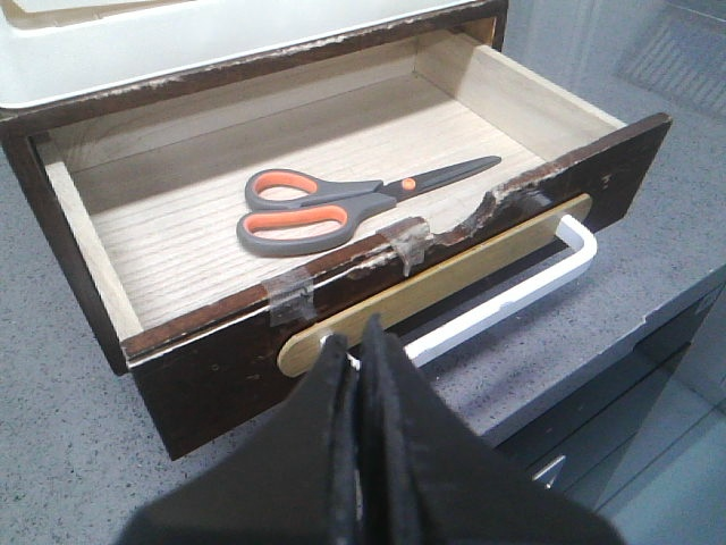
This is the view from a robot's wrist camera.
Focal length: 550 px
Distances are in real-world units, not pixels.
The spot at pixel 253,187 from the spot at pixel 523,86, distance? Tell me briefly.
About 20.7 cm.

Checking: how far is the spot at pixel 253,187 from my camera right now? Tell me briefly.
Its depth is about 36.0 cm.

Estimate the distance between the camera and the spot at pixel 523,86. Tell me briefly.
Looks like 40.4 cm.

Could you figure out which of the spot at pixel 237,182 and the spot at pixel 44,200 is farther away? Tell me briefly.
The spot at pixel 237,182 is more distant.

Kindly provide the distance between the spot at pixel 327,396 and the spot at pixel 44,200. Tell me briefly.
Approximately 28.6 cm.

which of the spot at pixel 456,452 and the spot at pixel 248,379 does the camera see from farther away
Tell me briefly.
The spot at pixel 248,379 sits farther back.

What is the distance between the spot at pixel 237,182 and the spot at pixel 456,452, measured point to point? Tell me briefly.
I get 33.4 cm.

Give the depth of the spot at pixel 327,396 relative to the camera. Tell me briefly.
Maybe 8.6 cm.

